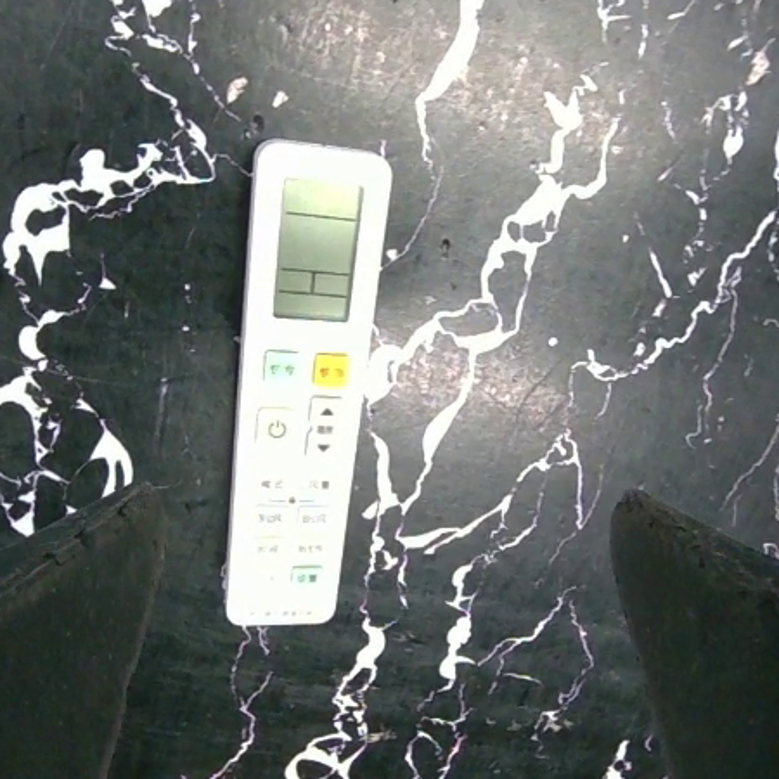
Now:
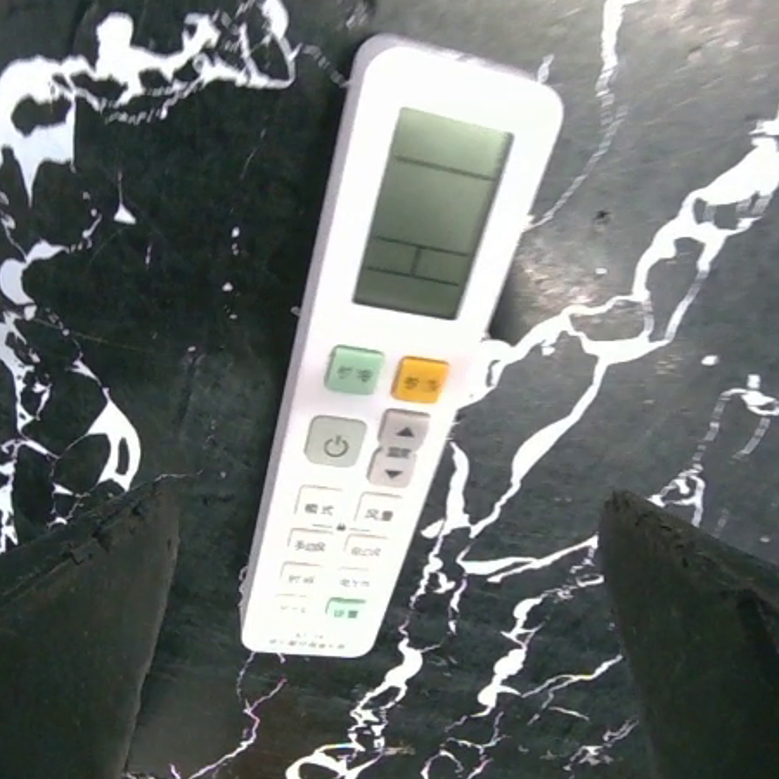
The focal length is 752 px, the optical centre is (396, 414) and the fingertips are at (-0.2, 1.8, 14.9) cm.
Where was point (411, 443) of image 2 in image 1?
[333, 421]
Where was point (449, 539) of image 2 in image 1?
[385, 518]
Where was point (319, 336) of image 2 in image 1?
[253, 345]
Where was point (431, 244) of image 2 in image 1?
[321, 270]
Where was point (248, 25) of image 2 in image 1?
[180, 145]
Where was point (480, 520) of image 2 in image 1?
[407, 497]
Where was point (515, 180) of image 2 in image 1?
[369, 218]
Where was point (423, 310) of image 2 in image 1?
[324, 317]
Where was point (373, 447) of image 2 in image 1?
[305, 427]
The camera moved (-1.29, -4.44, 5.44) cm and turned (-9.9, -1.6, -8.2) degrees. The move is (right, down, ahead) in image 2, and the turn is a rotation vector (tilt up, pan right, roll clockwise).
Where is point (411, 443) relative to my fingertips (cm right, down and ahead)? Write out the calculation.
Match in image 1: (333, 421)
Lens distortion: small
With the camera's turn undone = (333, 421) rotated by (9.9, 1.6, 8.2) degrees = (362, 283)
Shift in y = 283 − 443 = -160 px
Pixels from centre = 283 − 414 = -131 px
Depth = (focal length × move down − pixels from centre × move ahead) / shift = (752 × (-4.44) − (-131) × 5.44) / (-160) = (-3338.88 − (-712.64)) / (-160) = -2626.24 / (-160) = 16.4 cm
Right of the camera = (x − centre x) × depth / focal length = (411 − 396) × 16.4 / 752 = 0.3 cm
Down from the camera = (y − centre y) × depth / focal length = (443 − 414) × 16.4 / 752 = 0.6 cm
From the fingertips = (right, down, depth) − fingertips = (0.3, 0.6, 16.4) − (-0.2, 1.8, 14.9) = (0.5, -1.2, 1.5) cm
Would closing now pinch that exact spot? no
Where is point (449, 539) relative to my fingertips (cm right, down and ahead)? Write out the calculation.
Match in image 1: (385, 518)
Lens distortion: small
With the camera's turn undone = (385, 518) rotated by (9.9, 1.6, 8.2) degrees = (401, 387)
Shift in y = 387 − 539 = -152 px
Pixels from centre = 387 − 414 = -27 px
Depth = (focal length × move down − pixels from centre × move ahead) / shift = (752 × (-4.44) − (-27) × 5.44) / (-152) = (-3338.88 − (-146.88)) / (-152) = -3192 / (-152) = 21.0 cm
Right of the camera = (x − centre x) × depth / focal length = (449 − 396) × 21.0 / 752 = 1.5 cm
Down from the camera = (y − centre y) × depth / focal length = (539 − 414) × 21.0 / 752 = 3.5 cm
From the fingertips = (right, down, depth) − fingertips = (1.5, 3.5, 21.0) − (-0.2, 1.8, 14.9) = (1.7, 1.7, 6.1) cm
Would closing now pinch that exact spot? no
